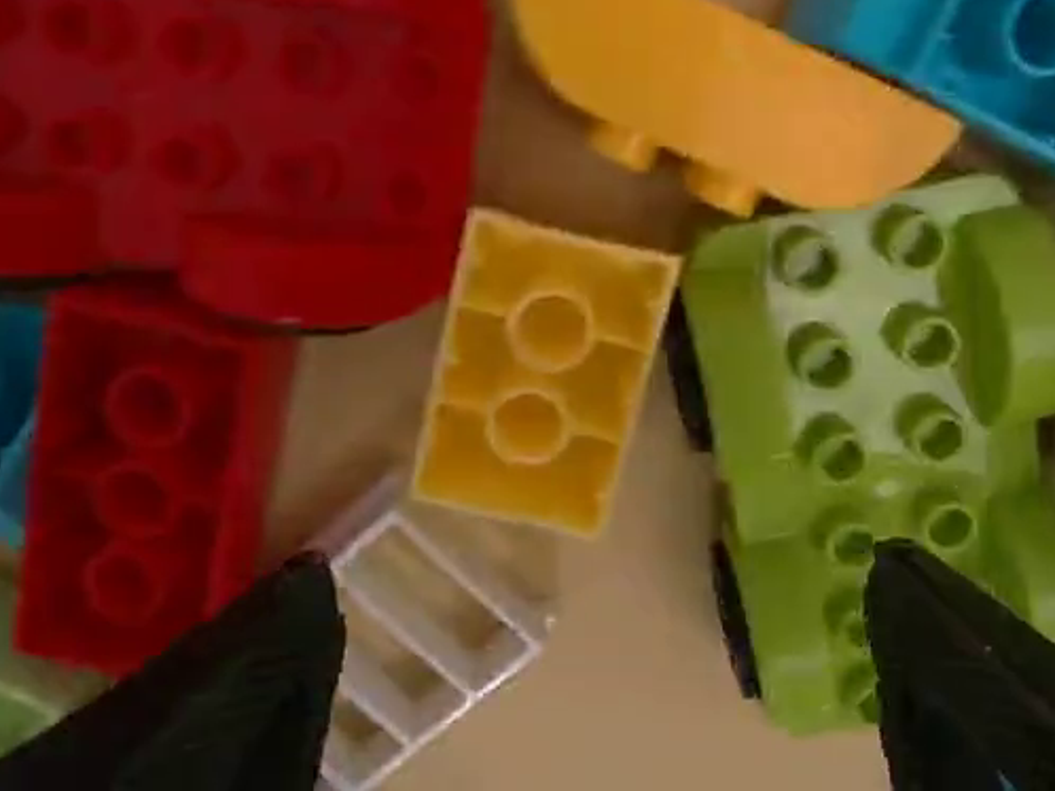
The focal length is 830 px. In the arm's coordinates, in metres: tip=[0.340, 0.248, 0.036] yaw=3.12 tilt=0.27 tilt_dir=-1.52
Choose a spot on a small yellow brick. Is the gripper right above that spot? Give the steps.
Small yellow brick: pixel (547, 372)
Spot straight below the gripper: (611, 465)
Error right in the picture: about -0.009 m
Error up in the picture: about 0.016 m
Picture right, in the arm's axes = (cos(yaw), sin(yaw)) = (cos(3.12), sin(3.12)) = (-1.000, 0.022)
Picture up, in the arm's axes = (-sin(yaw), cos(yaw)) = (-0.022, -1.000)
Move = error right * picture right + error up * picture up = -0.009 * (-1.000, 0.022) + 0.016 * (-0.022, -1.000) = (0.009, -0.016) m
Goal = tip + move = (0.340, 0.248) + (0.009, -0.016) = (0.349, 0.232) m
Length of the move = sqrt(0.009^2 + (-0.016)^2) = 0.018 m
Lined up (within 0.02 m)? 0.018 < 0.02, so yes
